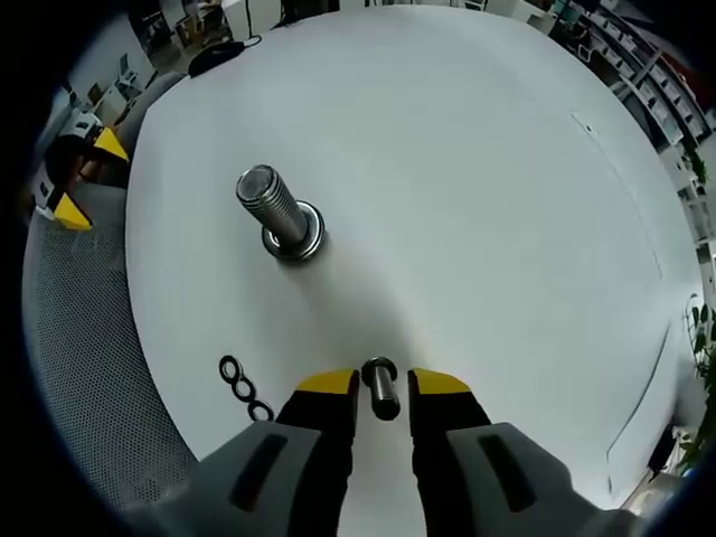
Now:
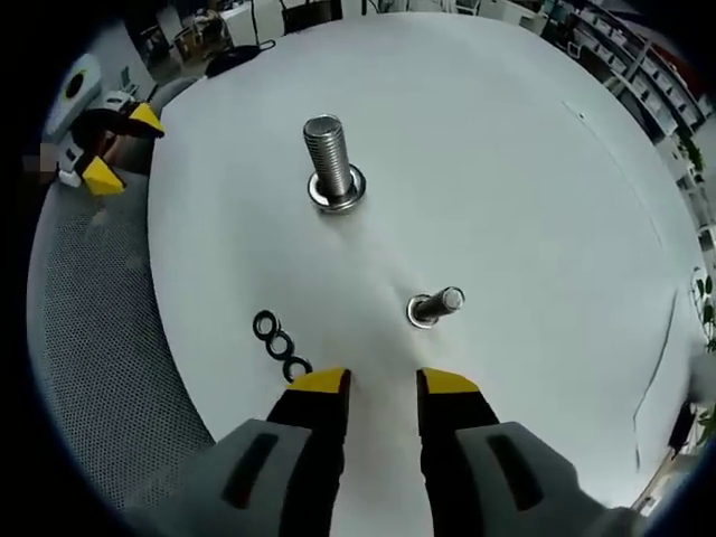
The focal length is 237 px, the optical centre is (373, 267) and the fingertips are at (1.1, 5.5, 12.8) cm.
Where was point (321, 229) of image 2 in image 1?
[281, 278]
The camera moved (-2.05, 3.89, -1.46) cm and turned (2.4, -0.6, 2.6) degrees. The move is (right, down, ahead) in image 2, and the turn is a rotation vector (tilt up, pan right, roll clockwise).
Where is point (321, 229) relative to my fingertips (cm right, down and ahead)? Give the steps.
In image 1: (281, 278)
Lens distortion: small
Corrected for the turn = (281, 278) rotated by (-2.4, 0.6, -2.6) degrees = (284, 292)
Disparity in y = 292 - 229 = 63 px
Pixels from centre = 292 - 267 = 25 px
Depth = (focal length * move down - pixels from centre * move ahead) / disparity = (237 * 3.89 - 25 * (-1.46)) / 63 = (921.93 - (-36.5)) / 63 = 958.43 / 63 = 15.2 cm
Right of the camera = (x - centre x) * depth / focal length = (321 - 373) * 15.2 / 237 = -3.3 cm
Down from the camera = (y - centre y) * depth / focal length = (229 - 267) * 15.2 / 237 = -2.4 cm
From the fingertips = (right, down, depth) - fingertips = (-3.3, -2.4, 15.2) - (1.1, 5.5, 12.8) = (-4.4, -7.9, 2.4) cm
Between the fingers? no
